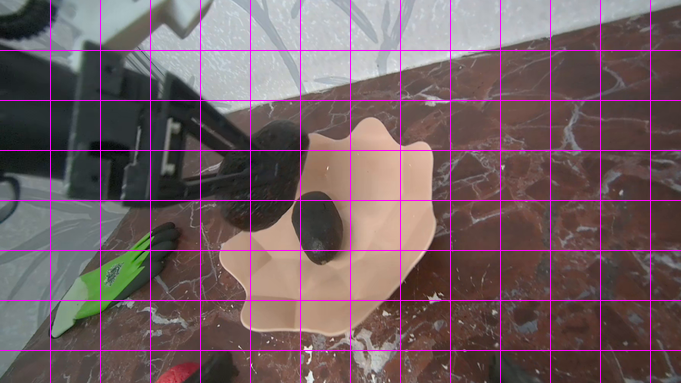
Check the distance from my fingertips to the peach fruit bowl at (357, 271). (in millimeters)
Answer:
189 millimeters
